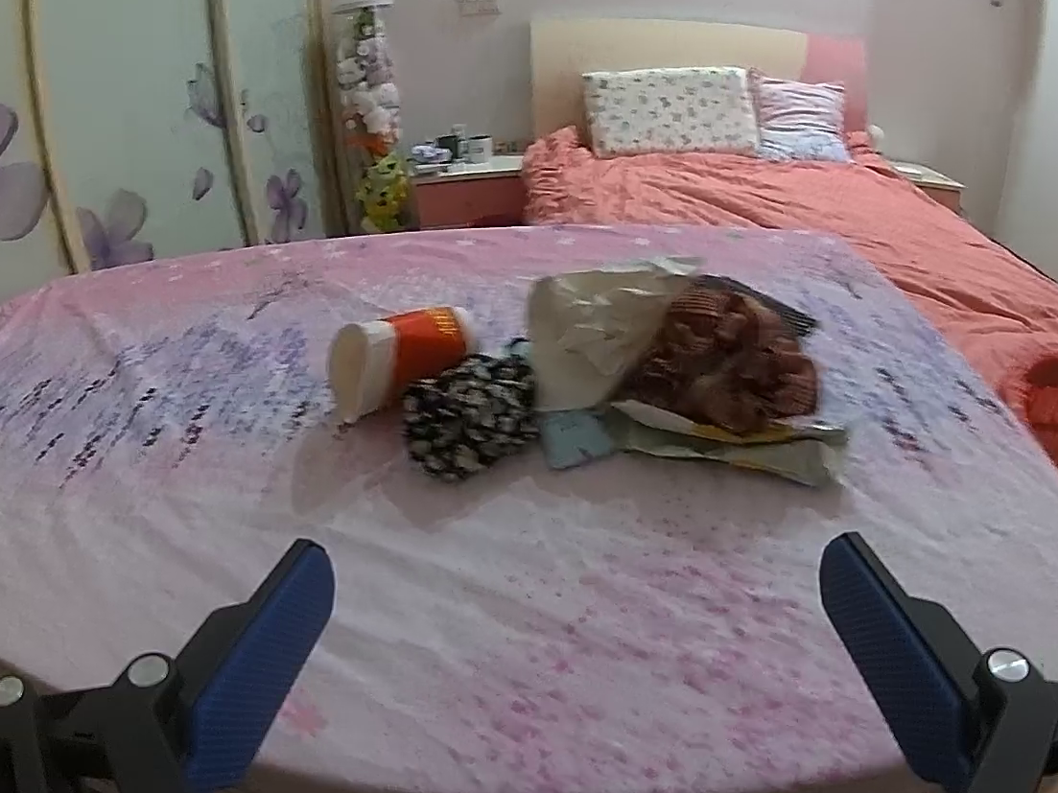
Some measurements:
If the camera panned right, would the flattened wrapper located at [738, 445]'s distance from the centre of the view grow? -> No
If the paper cup located at [402, 363] tows the flattened wrapper located at [738, 445] behind it, which way is the pair heading in the image, right or left? -> Left
For the slowest grab of the red checked cloth located at [728, 363], should the gripper parked at the left or right edge of the picture be used? -> Left
